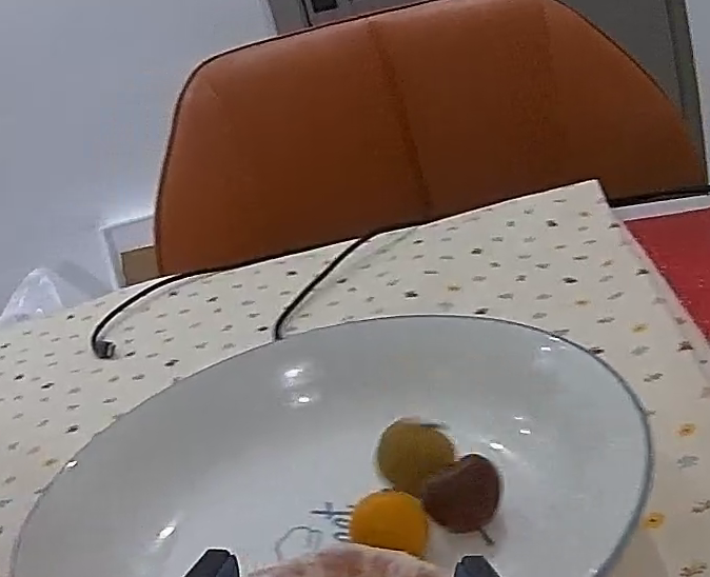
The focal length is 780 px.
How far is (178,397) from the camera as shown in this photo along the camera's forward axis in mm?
315

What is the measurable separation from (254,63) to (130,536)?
50.6cm

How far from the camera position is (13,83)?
1.704m

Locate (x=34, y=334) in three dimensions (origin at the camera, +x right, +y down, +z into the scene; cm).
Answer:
(-24.3, 3.1, 56.3)

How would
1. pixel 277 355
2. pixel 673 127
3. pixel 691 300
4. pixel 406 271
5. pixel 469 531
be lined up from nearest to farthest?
pixel 469 531 < pixel 277 355 < pixel 691 300 < pixel 406 271 < pixel 673 127

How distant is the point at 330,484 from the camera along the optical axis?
28.5 centimetres

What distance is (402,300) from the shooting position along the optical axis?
17.07 inches

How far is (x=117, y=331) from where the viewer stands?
1.685ft

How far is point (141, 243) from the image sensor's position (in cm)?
180.5

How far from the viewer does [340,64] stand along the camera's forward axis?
0.698 meters

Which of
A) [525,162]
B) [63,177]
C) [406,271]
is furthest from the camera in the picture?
[63,177]

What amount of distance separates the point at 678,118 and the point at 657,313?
36.4 centimetres

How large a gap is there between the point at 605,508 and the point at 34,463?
0.286 meters

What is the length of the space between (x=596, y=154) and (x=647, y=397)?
0.419 m

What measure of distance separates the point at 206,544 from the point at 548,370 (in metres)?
0.137

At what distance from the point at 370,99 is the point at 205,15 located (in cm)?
109.0

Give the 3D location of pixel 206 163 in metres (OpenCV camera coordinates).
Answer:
(-0.121, -0.105, 0.638)

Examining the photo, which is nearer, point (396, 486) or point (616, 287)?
point (396, 486)

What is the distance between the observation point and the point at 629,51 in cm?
160.8

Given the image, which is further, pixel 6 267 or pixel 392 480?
pixel 6 267

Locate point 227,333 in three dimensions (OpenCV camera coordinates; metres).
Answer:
(-0.075, 0.026, 0.457)

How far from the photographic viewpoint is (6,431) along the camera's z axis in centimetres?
41.2

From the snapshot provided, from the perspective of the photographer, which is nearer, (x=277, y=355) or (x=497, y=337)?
(x=497, y=337)
